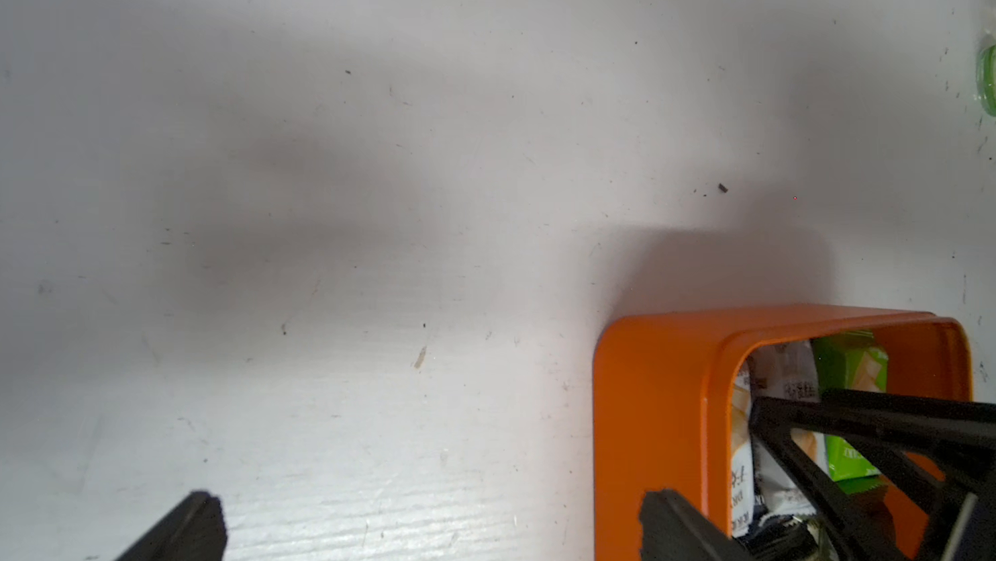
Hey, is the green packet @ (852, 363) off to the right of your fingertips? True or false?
True.
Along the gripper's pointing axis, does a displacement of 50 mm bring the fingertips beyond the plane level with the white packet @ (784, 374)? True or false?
False.
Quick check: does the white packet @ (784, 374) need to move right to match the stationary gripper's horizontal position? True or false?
False.
